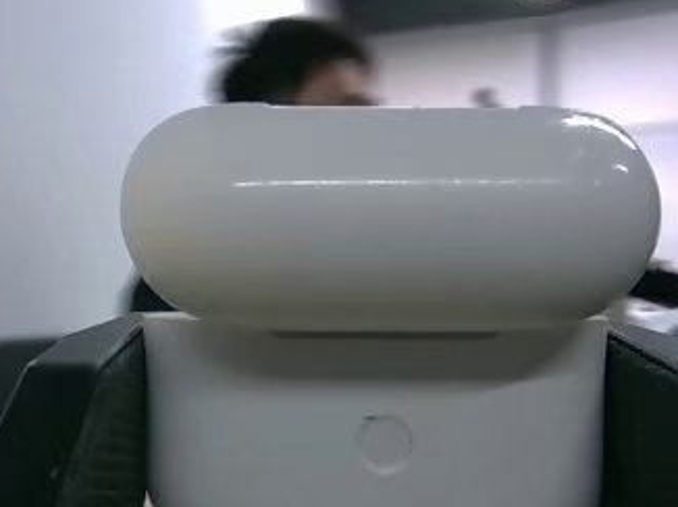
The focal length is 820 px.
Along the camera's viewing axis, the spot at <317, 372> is 8.7 cm out.
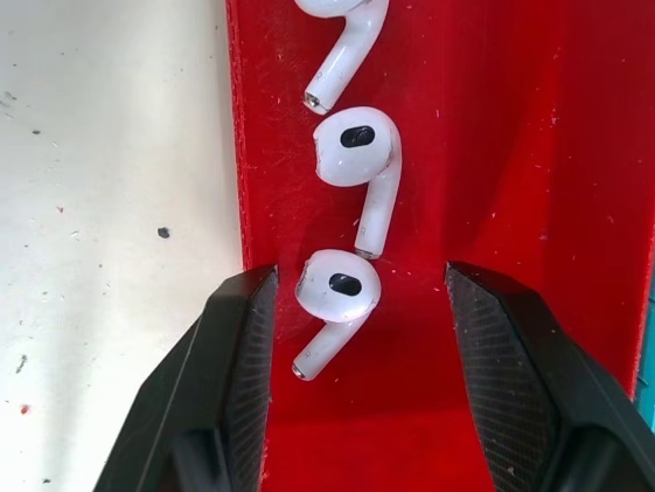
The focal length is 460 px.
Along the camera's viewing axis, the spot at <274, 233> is 11.3 cm out.
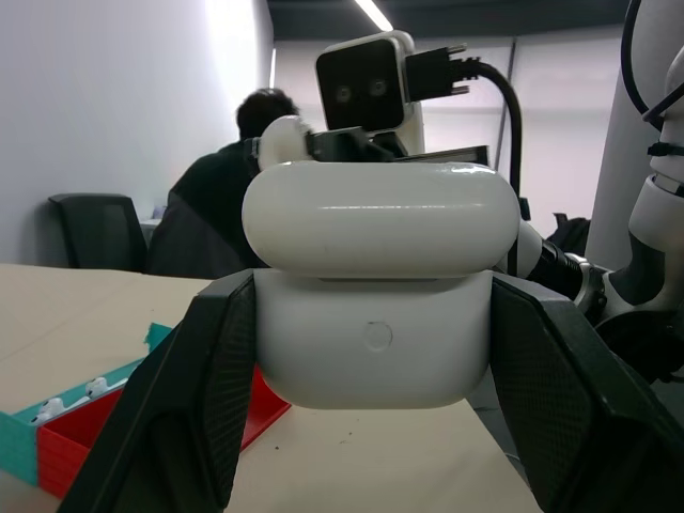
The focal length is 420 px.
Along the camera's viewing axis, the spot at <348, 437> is 33.5 cm out.
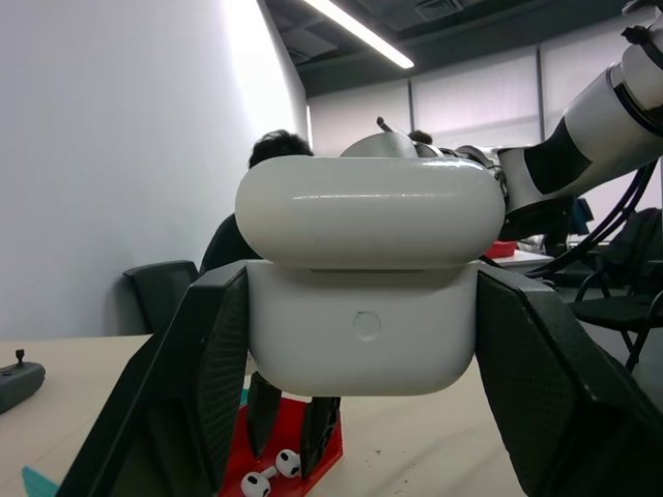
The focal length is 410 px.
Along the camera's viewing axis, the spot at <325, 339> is 8.6 cm out.
